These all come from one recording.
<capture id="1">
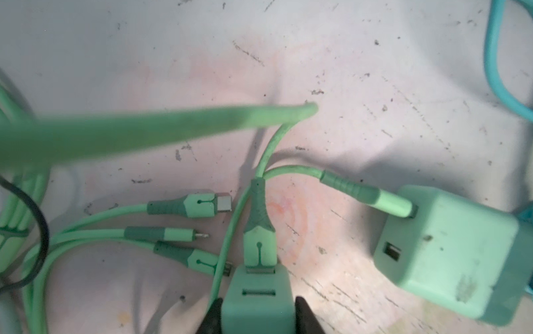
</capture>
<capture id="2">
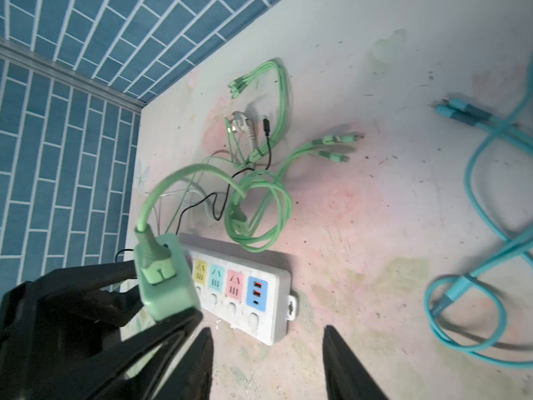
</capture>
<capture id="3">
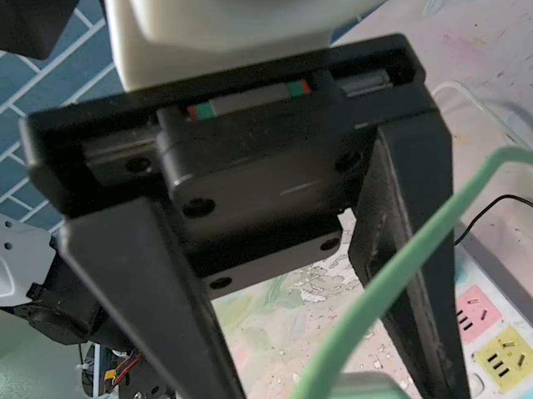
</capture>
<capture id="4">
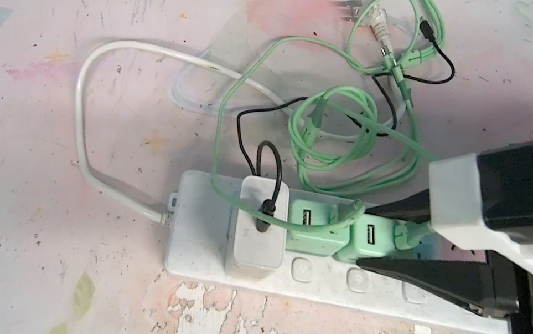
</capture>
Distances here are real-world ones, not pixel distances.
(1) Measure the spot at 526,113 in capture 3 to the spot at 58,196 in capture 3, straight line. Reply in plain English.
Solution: approx 0.422 m
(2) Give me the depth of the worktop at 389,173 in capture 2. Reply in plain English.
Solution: About 0.226 m.
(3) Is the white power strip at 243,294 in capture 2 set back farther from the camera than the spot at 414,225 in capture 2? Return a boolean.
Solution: true
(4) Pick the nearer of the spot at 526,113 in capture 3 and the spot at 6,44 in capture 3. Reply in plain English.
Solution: Looks like the spot at 6,44 in capture 3.
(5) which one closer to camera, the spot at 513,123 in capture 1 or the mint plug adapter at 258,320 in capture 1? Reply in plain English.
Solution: The mint plug adapter at 258,320 in capture 1 is closer to the camera.
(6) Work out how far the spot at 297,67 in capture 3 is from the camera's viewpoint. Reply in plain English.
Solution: That's 0.116 m.
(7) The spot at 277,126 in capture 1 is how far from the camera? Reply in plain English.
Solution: The depth is 0.111 m.
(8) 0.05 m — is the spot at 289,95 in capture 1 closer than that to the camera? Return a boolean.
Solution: false
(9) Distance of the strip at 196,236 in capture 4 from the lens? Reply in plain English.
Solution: The depth is 0.288 m.
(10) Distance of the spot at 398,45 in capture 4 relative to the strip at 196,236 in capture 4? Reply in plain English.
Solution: I get 0.301 m.
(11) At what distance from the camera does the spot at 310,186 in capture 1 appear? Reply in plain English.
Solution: 0.111 m.
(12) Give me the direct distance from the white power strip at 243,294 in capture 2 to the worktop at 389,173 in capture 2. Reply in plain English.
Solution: About 0.216 m, straight-line.
